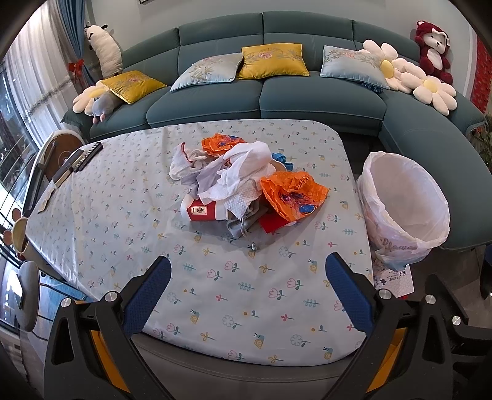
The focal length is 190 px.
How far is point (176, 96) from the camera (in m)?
0.96
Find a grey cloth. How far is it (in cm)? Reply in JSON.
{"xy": [257, 210], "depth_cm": 28.5}
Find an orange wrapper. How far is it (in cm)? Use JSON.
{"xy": [294, 195], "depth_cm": 30.9}
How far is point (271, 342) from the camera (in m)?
0.20
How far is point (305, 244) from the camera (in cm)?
28.4
